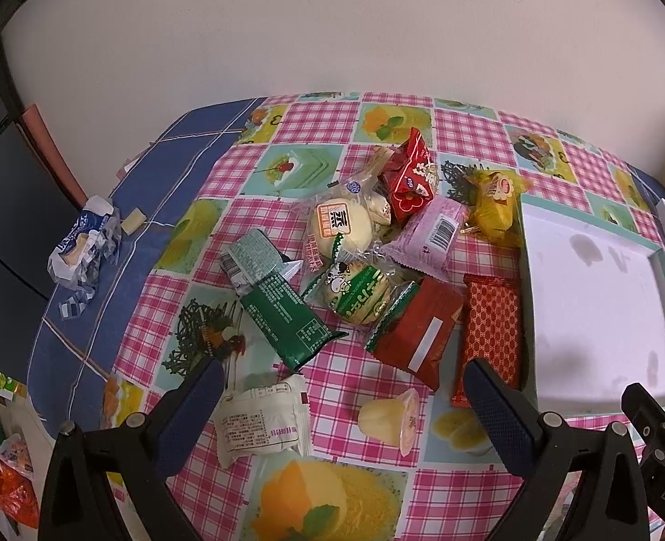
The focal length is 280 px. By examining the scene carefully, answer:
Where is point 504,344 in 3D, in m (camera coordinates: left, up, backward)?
(-0.143, -0.061, -0.198)

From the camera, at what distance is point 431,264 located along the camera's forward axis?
0.233 metres

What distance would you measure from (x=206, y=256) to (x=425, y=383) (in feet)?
0.850

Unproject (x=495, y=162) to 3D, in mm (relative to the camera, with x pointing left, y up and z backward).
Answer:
(-229, 155, -331)

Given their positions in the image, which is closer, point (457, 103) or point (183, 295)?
point (183, 295)

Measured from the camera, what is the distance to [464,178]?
31.8cm

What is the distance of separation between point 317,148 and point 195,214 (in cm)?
19.2

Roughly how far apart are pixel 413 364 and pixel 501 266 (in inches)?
5.64

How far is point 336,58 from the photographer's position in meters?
0.416

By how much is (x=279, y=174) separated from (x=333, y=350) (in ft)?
0.791

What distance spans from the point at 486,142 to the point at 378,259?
28.2cm

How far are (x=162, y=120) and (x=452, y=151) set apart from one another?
72.7cm

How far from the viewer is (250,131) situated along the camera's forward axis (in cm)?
43.6

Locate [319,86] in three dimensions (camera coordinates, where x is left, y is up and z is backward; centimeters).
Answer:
(2.9, 36.5, -47.4)

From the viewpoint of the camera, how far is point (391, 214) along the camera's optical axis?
0.292m

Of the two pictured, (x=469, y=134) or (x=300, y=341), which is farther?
(x=469, y=134)

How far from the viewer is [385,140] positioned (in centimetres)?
37.2

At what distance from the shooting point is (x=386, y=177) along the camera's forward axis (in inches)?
9.62

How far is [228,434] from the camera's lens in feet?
0.585

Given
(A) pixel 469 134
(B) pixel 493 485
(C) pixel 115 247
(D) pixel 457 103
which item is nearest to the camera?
(B) pixel 493 485

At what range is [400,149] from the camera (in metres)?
0.241

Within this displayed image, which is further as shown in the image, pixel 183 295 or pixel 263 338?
pixel 183 295

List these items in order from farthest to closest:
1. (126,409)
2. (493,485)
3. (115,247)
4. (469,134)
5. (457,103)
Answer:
1. (457,103)
2. (469,134)
3. (115,247)
4. (126,409)
5. (493,485)
